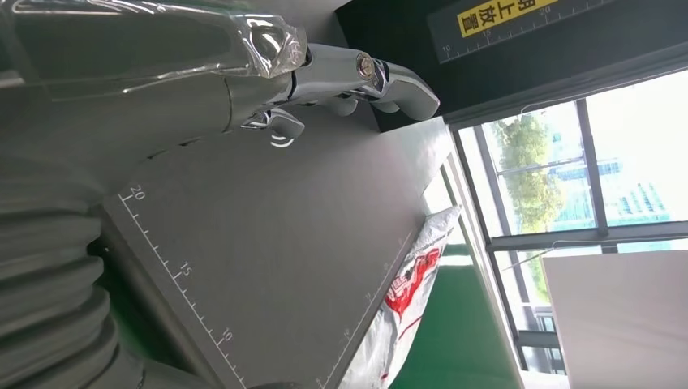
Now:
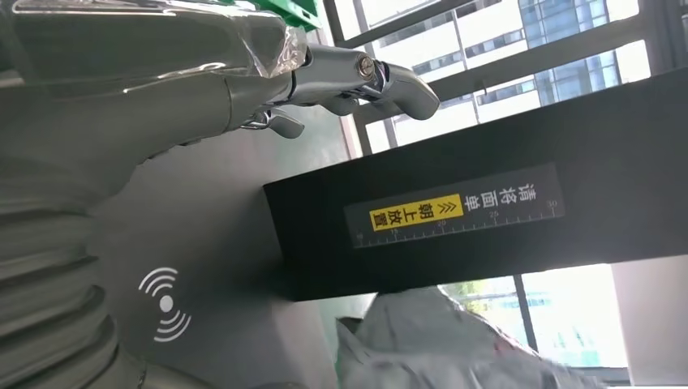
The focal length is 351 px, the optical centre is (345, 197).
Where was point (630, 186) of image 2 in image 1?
out of view
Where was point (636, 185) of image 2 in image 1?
out of view
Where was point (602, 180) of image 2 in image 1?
out of view
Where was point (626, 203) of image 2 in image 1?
out of view
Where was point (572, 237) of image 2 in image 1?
out of view
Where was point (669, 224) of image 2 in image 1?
out of view
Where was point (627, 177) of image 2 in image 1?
out of view
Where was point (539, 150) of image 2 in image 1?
out of view
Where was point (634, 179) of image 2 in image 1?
out of view
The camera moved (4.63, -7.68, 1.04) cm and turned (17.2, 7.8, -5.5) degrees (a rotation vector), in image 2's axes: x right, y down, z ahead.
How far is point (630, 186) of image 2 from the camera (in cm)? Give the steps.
Same point in image 1: out of view, so can't triangulate
Depth by eye: about 30.1 cm
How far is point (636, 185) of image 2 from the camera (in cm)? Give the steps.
Same point in image 1: out of view, so can't triangulate
Depth by eye: about 29.9 cm
